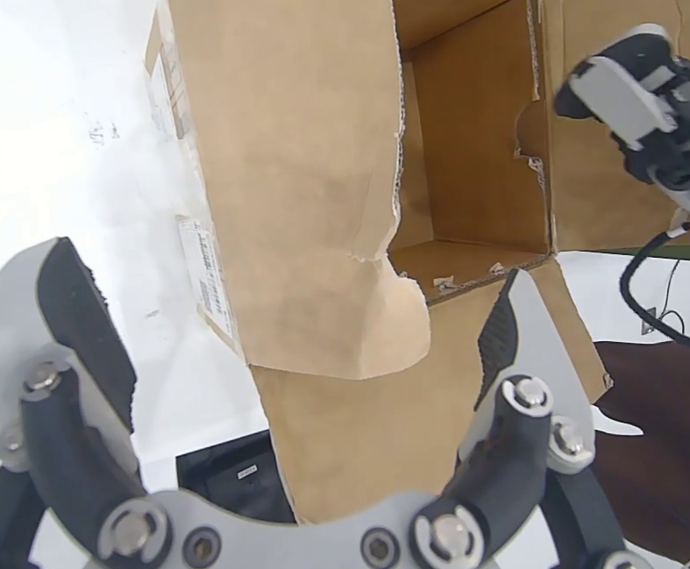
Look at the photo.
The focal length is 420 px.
[request] What's the depth to the spot at pixel <382, 97>? No need to be exact.
[reply] The spot at pixel <382, 97> sits about 174 millimetres away.
[request] Compared to the spot at pixel <249, 61>, how much farther from the lens is the spot at pixel <313, 520>? No need to be exact.
[reply] I'd say 58 millimetres.
[request] Of the spot at pixel <355, 351> and the spot at pixel <462, 234>, which is a longer way from the camera?
[reply] Looks like the spot at pixel <462, 234>.
